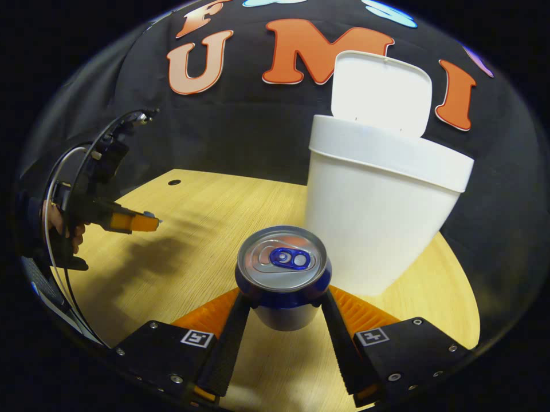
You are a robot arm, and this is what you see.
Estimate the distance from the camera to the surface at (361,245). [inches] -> 8.1in
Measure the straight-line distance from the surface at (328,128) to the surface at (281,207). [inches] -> 14.6in
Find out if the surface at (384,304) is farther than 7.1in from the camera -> yes
